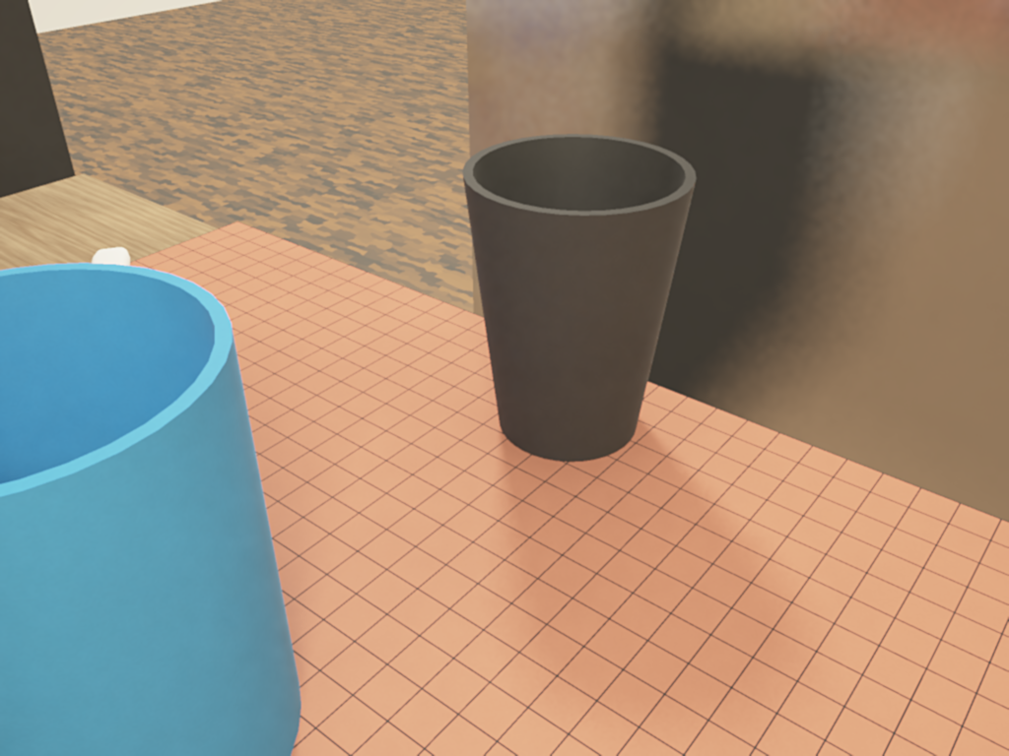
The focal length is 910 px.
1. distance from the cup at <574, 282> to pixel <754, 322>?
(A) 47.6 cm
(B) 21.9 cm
(A)
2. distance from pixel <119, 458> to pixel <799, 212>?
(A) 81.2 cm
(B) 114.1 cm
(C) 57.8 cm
(C)
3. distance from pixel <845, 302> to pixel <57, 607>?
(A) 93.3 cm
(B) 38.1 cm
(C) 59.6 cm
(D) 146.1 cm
(C)
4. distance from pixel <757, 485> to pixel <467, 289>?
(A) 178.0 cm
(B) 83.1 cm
(A)
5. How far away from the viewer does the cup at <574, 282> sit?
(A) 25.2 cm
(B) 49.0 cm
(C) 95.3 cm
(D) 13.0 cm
(A)
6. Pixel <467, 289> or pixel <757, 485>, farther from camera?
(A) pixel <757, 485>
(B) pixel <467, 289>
(B)
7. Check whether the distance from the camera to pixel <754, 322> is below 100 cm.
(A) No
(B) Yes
(B)
